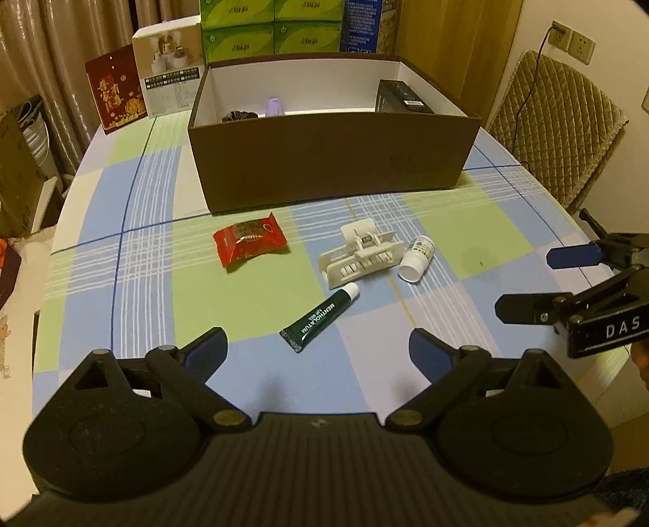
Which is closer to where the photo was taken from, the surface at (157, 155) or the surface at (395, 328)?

The surface at (395, 328).

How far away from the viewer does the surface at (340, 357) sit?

About 24.7 cm.

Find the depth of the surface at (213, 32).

About 40.2 cm.

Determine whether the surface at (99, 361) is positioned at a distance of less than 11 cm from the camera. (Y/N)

Y.

